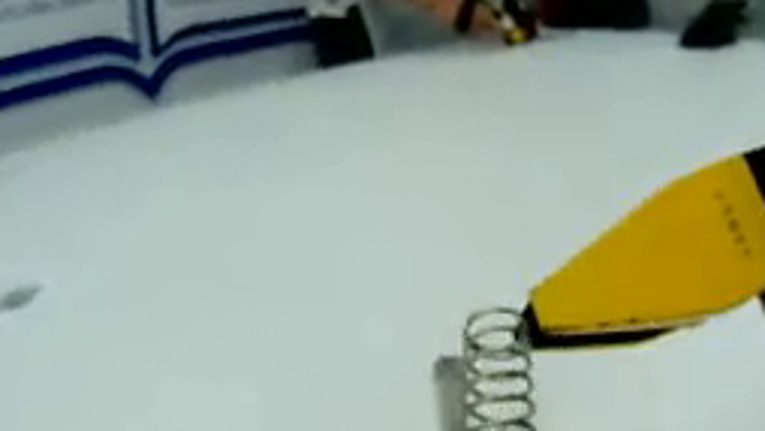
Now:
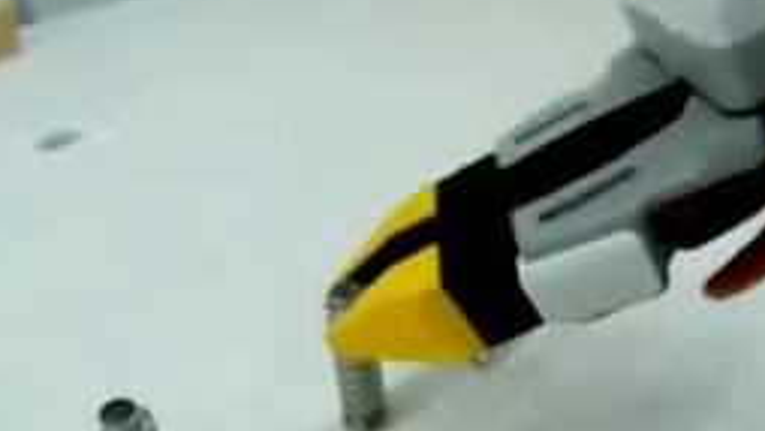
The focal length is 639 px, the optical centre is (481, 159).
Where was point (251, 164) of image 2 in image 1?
[213, 316]
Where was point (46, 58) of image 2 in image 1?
out of view
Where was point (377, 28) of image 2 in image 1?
[326, 155]
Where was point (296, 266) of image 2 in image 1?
[270, 427]
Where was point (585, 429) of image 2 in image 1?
out of view
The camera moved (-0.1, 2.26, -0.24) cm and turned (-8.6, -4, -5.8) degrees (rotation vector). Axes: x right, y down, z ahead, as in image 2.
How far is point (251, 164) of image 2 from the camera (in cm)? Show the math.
Match in image 1: (213, 316)
Lens distortion: too large to triangulate
Estimated depth ≈ 39.2 cm
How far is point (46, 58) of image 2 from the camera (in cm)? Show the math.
Match in image 1: out of view, so can't triangulate
Estimated depth ≈ 63.4 cm
